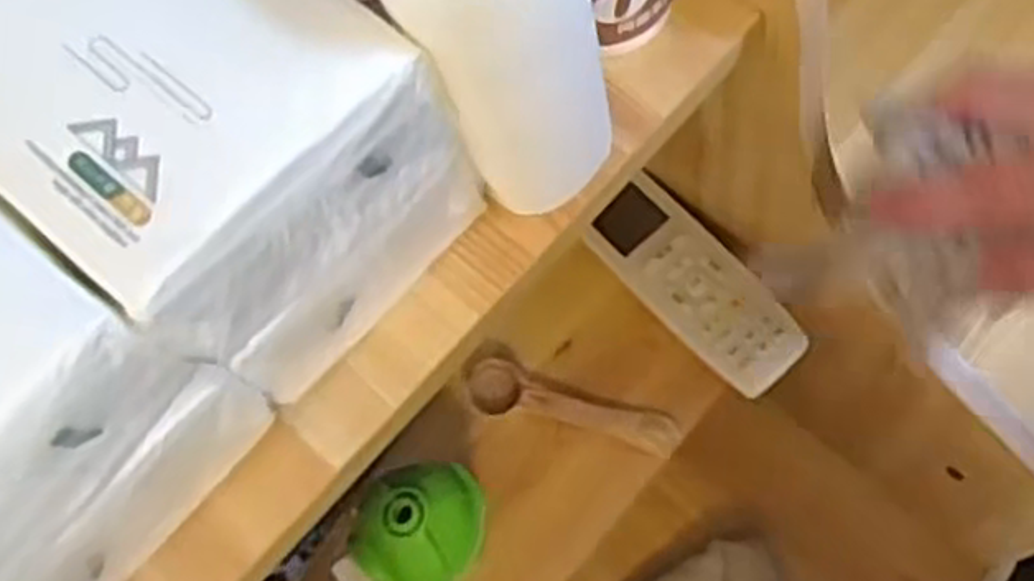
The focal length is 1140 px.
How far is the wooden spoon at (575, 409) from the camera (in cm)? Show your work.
Edge pixels: (464, 381), (683, 432)
Physical span across the line of sight: about 11.8 cm
Span in the image = sqrt((683 - 464)^2 + (432 - 381)^2) = 225 px
Distance from the camera = focal length * physical span / span in the image = 1140 * 11.8 / 225 = 59.8 cm
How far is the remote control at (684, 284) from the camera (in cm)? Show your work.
Edge pixels: (610, 200), (785, 374)
Physical span across the line of sight: about 13.1 cm
Span in the image = sqrt((785 - 610)^2 + (374 - 200)^2) = 247 px
Distance from the camera = focal length * physical span / span in the image = 1140 * 13.1 / 247 = 60.5 cm
